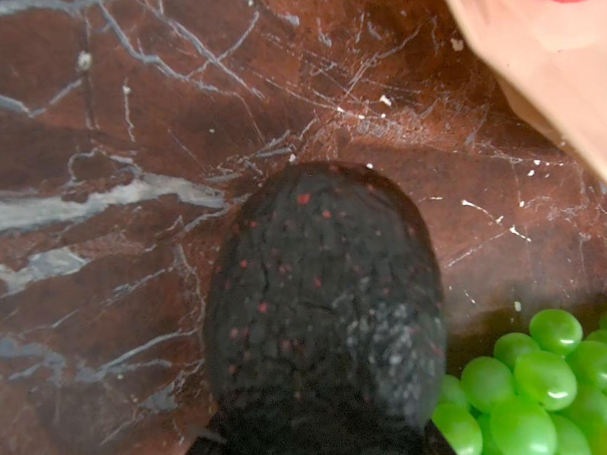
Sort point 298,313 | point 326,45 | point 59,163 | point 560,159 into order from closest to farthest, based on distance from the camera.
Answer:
1. point 298,313
2. point 59,163
3. point 326,45
4. point 560,159

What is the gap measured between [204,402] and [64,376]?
0.043 m

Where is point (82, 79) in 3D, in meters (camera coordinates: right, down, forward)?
(-0.066, -0.042, 0.106)

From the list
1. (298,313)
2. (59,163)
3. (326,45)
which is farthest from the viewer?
(326,45)

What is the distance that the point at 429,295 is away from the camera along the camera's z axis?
0.240ft

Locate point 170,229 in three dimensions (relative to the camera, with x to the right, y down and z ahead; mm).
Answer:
(-44, 1, 114)

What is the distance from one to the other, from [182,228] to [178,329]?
0.104 feet

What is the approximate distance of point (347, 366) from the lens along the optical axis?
65 millimetres

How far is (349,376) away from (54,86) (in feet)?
0.371

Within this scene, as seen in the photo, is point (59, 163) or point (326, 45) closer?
point (59, 163)

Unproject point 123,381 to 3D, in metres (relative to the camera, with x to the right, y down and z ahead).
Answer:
(-0.058, 0.047, 0.111)

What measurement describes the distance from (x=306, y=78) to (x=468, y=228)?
0.297ft

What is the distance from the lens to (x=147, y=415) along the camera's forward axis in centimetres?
11.3

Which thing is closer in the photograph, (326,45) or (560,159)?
(326,45)

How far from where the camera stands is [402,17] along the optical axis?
0.134 meters

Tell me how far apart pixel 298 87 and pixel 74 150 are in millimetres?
74

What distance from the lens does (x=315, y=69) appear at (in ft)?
0.411

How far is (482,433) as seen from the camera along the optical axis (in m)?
0.114

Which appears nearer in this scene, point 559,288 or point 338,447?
point 338,447

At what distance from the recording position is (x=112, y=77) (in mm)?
108

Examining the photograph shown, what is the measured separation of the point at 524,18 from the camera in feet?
0.470

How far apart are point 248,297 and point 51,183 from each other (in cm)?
8.0

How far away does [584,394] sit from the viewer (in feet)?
0.394
